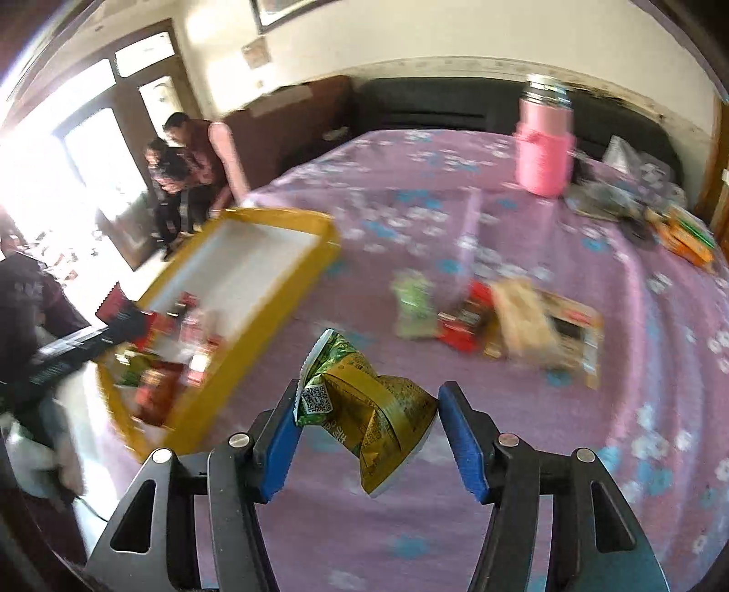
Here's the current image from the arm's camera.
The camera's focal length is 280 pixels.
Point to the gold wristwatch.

I can't tell, because I don't see any gold wristwatch.

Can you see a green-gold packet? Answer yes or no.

yes

